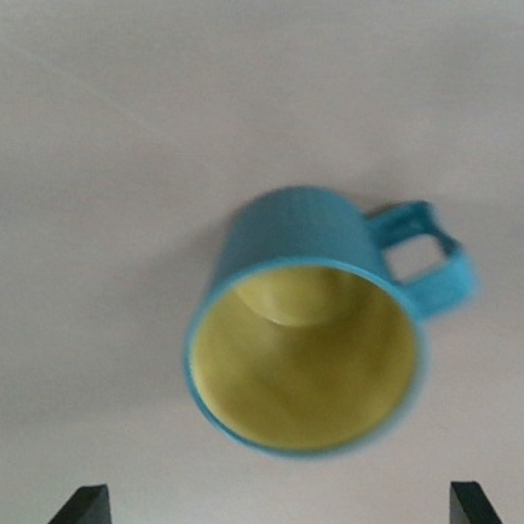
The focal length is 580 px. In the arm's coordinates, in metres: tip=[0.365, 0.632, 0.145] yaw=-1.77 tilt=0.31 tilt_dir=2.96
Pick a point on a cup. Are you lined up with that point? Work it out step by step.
Cup: at (308, 342)
Where the gripper would land: (291, 298)
Offset right in the image ≈ 0.008 m
Offset up in the image ≈ -0.018 m
Image right, in the arm's axes = (cos(yaw), sin(yaw)) = (cos(-1.77), sin(-1.77)) = (-0.198, -0.980)
Image up, in the arm's axes = (-sin(yaw), cos(yaw)) = (0.980, -0.198)
Move = offset right * image right + offset up * image up = 0.008 * (-0.198, -0.980) + (-0.018) * (0.980, -0.198) = (-0.019, -0.004) m
Target = tip + move = (0.365, 0.632) + (-0.019, -0.004) = (0.346, 0.628) m
Distance to move = sqrt((-0.019)^2 + (-0.004)^2) = 0.019 m
Lined up (within 0.02 m)? 0.019 < 0.02, so yes
